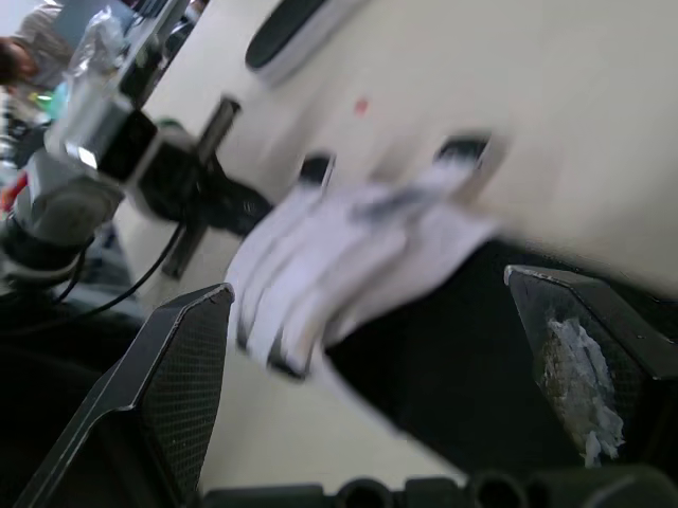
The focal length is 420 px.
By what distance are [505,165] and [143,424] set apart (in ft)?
0.641

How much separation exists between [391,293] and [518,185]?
8.0 centimetres

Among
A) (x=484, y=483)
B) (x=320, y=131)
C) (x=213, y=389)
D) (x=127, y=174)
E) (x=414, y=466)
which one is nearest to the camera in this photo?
(x=484, y=483)

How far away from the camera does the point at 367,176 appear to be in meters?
0.273

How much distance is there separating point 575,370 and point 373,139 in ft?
0.771

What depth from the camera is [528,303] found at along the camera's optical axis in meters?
0.094

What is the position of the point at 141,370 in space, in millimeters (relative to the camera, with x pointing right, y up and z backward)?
(-31, -18, -64)

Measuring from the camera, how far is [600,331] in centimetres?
6.8

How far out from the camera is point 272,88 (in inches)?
16.47

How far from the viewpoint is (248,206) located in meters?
0.271

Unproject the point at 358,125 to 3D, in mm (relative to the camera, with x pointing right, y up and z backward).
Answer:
(12, 97, -303)

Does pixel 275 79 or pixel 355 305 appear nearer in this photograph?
pixel 355 305

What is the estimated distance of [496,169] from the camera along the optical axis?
0.680 feet

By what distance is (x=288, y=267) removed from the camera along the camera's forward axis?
20.5 centimetres

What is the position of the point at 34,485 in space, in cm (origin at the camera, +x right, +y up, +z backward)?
(-4.0, -2.9, -5.3)

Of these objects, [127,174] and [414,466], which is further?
[127,174]

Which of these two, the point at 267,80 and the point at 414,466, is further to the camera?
the point at 267,80

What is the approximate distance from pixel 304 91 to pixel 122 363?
350 mm

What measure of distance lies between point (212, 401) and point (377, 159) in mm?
215

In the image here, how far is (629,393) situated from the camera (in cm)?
6.2

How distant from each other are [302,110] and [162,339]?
12.78 inches

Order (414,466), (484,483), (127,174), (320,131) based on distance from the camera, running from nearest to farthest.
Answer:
(484,483) < (414,466) < (127,174) < (320,131)

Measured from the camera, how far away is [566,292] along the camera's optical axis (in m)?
0.078
